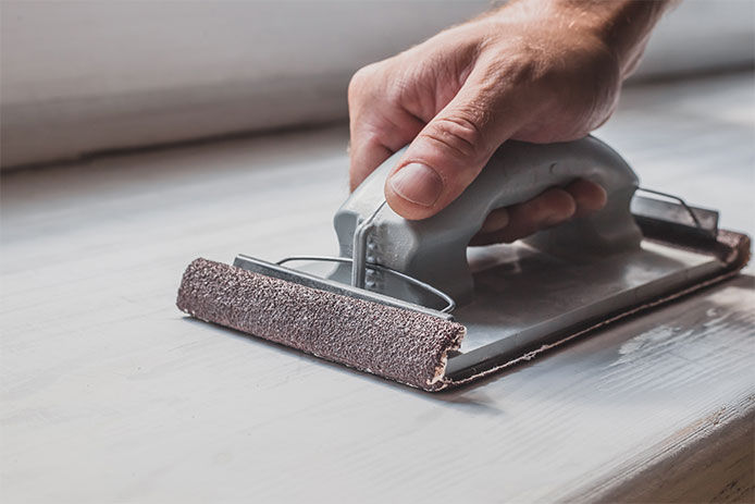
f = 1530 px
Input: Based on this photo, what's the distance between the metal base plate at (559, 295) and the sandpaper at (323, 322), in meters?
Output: My estimate is 0.094 m.
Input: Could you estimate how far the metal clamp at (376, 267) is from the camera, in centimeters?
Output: 50.8 cm.
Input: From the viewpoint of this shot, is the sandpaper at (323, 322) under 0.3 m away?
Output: No.
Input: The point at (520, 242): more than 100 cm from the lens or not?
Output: No.
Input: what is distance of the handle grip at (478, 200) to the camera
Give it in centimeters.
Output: Approximately 51.3 cm.
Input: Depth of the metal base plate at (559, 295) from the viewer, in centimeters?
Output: That's 52.6 cm.
